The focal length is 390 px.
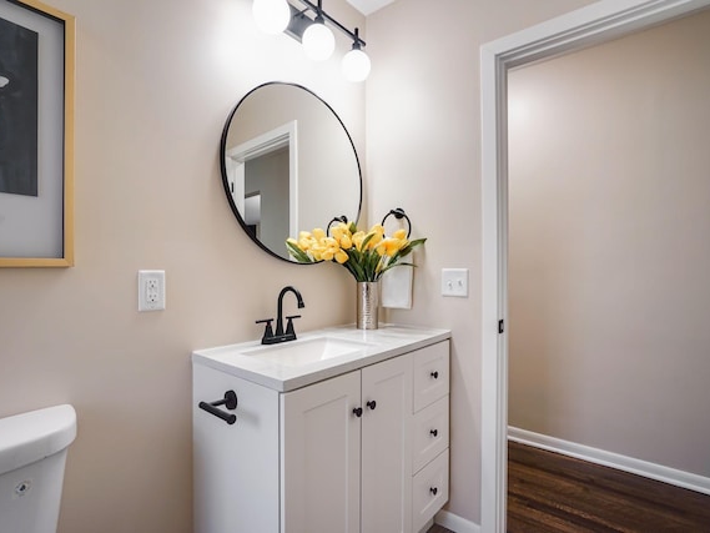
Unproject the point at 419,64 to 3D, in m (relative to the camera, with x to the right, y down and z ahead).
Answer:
(0.29, -0.91, 1.73)

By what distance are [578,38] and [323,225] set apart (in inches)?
46.6

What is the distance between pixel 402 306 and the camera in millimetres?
1743

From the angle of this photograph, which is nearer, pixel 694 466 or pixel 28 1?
pixel 28 1

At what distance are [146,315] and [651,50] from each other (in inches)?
104

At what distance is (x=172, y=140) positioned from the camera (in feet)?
4.06

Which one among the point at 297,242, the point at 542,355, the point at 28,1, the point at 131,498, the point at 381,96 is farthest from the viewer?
the point at 542,355

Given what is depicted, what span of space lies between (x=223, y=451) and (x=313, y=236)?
84 centimetres

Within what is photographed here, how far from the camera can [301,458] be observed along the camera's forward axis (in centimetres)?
100

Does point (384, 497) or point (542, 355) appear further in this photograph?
point (542, 355)

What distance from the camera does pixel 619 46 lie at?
2.08 m

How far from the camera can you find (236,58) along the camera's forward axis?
1.42 metres

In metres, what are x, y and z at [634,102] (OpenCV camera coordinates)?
(1.49, -0.87, 2.02)

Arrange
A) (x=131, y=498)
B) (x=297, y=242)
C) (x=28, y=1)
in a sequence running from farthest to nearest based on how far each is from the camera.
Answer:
(x=297, y=242) > (x=131, y=498) > (x=28, y=1)

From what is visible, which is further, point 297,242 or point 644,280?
point 644,280

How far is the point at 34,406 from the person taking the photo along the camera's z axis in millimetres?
985

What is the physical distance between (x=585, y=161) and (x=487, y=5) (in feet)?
3.63

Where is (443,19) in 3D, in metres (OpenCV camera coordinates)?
(0.38, -1.06, 1.66)

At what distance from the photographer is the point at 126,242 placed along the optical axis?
114 centimetres

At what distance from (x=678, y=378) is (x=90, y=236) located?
2.59 m

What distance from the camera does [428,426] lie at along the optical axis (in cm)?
148

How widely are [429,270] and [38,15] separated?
148 centimetres

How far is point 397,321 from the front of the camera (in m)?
1.81
